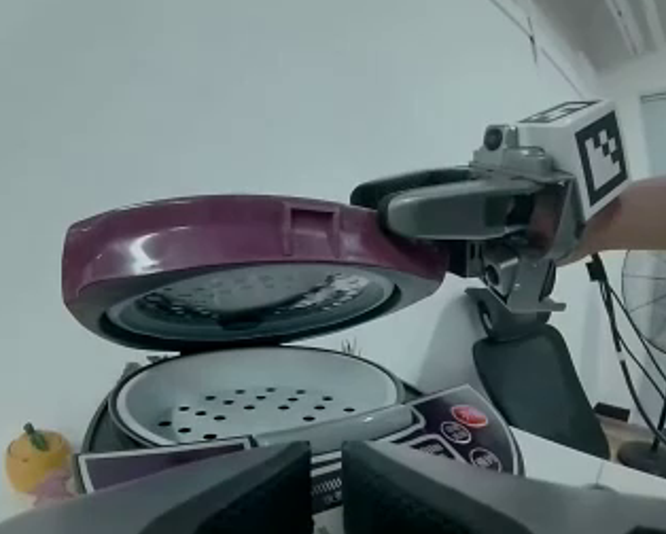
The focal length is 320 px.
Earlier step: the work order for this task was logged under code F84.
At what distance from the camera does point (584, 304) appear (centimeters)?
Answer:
147.7
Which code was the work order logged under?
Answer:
Code F84
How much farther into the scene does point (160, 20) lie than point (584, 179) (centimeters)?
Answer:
26.9
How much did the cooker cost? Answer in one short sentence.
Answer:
The photo doesn't show what the cooker cost.
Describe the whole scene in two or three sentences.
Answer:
A gripper reaching in from the right holds the raised purple lid of a cooker, and a pale tray with holes sits inside the cooker. Two dark gripper fingers show at the bottom edge, and a small orange, fruit-like object sits at the left. Behind are a plain pale wall, a dark chair and part of a fan.
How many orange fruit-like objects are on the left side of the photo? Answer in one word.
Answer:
One
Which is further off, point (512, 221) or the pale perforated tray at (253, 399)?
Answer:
pale perforated tray at (253, 399)
